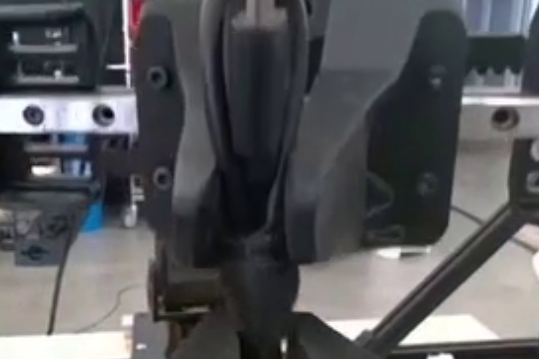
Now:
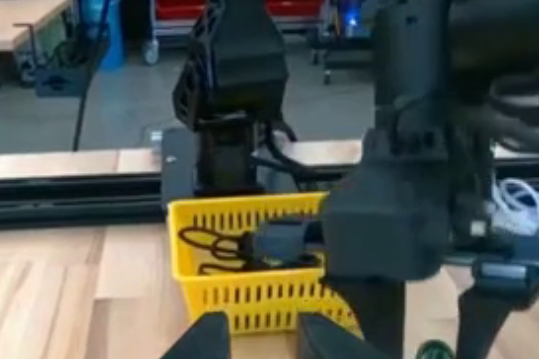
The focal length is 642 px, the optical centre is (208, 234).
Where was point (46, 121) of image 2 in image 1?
[24, 288]
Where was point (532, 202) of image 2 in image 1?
out of view
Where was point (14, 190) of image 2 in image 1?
out of view
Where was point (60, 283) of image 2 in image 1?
out of view
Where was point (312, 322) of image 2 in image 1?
on the gripper
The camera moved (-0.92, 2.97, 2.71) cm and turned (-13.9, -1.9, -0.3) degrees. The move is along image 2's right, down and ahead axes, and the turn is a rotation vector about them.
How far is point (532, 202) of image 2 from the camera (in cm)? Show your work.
Same point in image 1: out of view, so can't triangulate
Depth ≈ 55.0 cm
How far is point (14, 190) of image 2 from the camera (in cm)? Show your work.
Same point in image 1: out of view, so can't triangulate
Depth ≈ 63.0 cm
